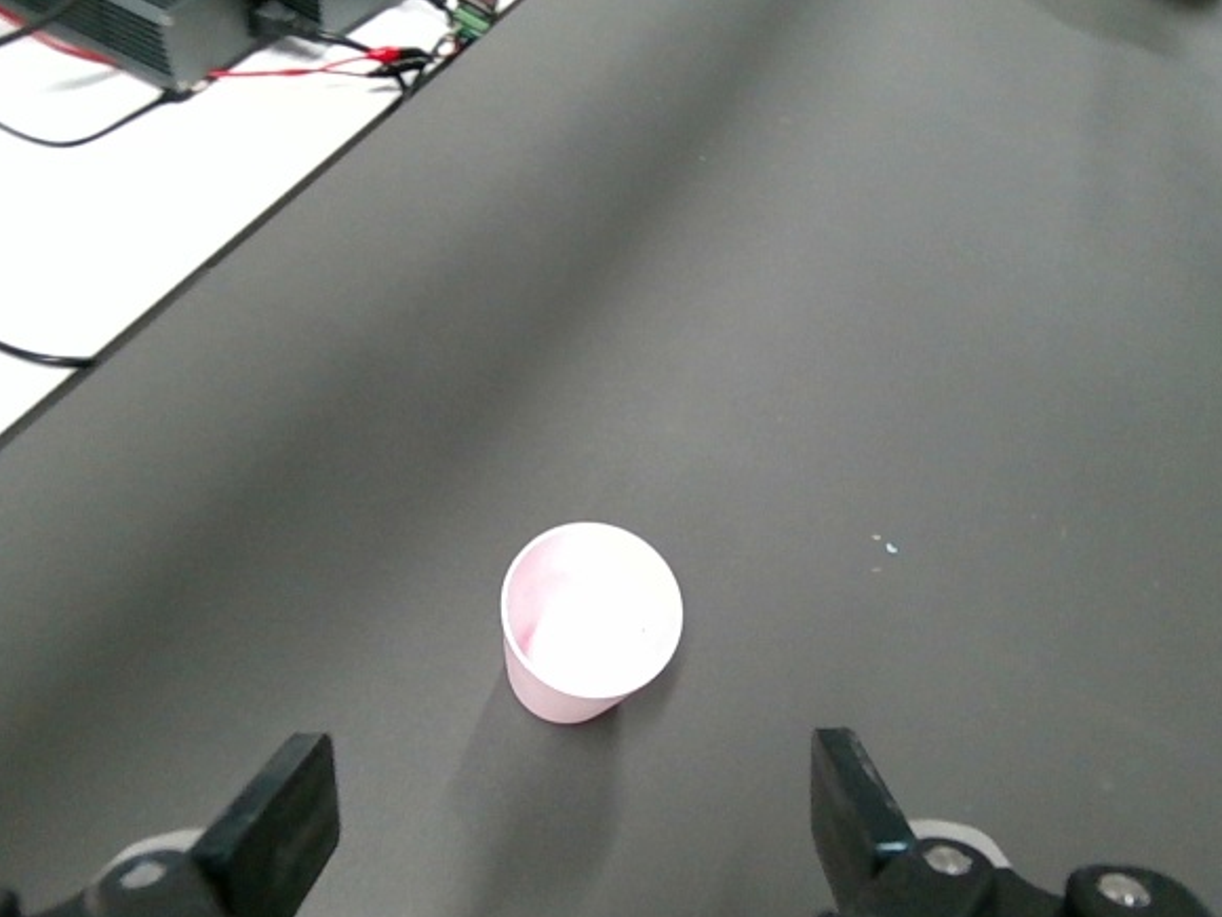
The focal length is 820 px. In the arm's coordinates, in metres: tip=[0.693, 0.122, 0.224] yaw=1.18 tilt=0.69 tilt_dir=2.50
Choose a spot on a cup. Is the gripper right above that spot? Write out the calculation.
Cup: pixel (595, 648)
Where the gripper would land: (507, 901)
Error right in the picture ≈ 0.037 m
Error up in the picture ≈ 0.113 m
Picture right, in the arm's axes = (cos(yaw), sin(yaw)) = (cos(1.18), sin(1.18)) = (0.381, 0.925)
Picture up, in the arm's axes = (-sin(yaw), cos(yaw)) = (-0.925, 0.381)
Move = error right * picture right + error up * picture up = 0.037 * (0.381, 0.925) + 0.113 * (-0.925, 0.381) = (-0.090, 0.077) m
Goal = tip + move = (0.693, 0.122) + (-0.090, 0.077) = (0.603, 0.199) m
Length of the move = sqrt((-0.090)^2 + 0.077^2) = 0.118 m
Lined up (within 0.02 m)? 0.118 >= 0.02, so no
